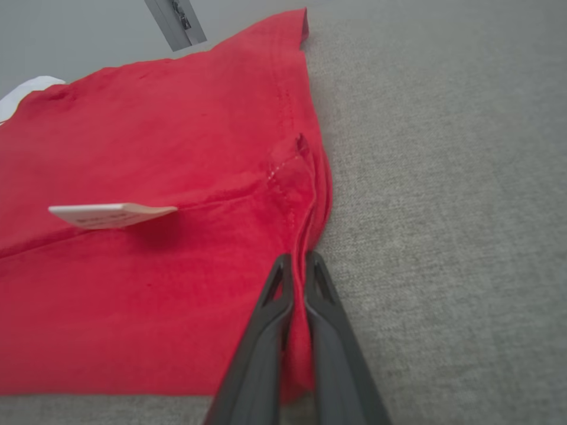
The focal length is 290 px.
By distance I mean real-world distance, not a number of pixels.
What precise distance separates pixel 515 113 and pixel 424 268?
0.09m

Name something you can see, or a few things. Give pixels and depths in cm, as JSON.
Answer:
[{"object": "garment", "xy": [123, 266], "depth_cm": 11.9}]

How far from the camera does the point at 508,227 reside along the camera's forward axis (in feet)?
0.29

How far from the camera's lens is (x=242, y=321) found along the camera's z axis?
0.298ft

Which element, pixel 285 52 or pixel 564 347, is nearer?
pixel 564 347

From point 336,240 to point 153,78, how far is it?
200 mm

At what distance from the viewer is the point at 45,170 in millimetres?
180

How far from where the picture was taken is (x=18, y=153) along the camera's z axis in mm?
204

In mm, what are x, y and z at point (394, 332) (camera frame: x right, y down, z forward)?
(32, 34, 80)

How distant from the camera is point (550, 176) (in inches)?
3.82

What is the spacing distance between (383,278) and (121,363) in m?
0.09

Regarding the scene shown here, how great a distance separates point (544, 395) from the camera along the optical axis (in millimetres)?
62

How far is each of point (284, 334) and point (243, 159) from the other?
0.287 ft

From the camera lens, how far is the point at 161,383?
0.295ft

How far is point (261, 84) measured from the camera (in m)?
0.16

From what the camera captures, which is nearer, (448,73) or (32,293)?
(32,293)

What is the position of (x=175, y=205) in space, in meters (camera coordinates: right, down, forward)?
(-0.046, -0.003, 0.125)

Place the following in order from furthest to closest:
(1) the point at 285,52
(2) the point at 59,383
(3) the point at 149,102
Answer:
(3) the point at 149,102 → (1) the point at 285,52 → (2) the point at 59,383
